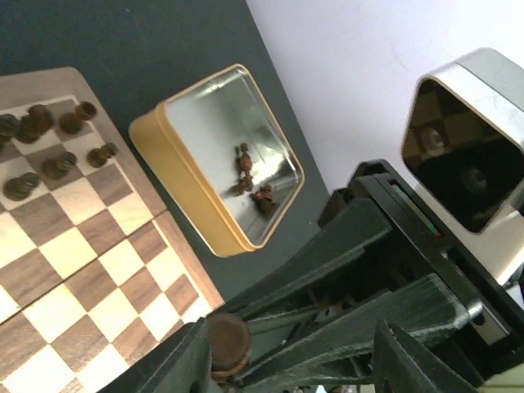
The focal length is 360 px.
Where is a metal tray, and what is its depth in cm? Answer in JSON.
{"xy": [223, 113], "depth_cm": 48.3}
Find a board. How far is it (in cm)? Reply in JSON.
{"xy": [103, 276], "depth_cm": 27.4}
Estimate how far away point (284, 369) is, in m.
0.110
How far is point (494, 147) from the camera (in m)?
0.094
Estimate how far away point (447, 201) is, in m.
0.121
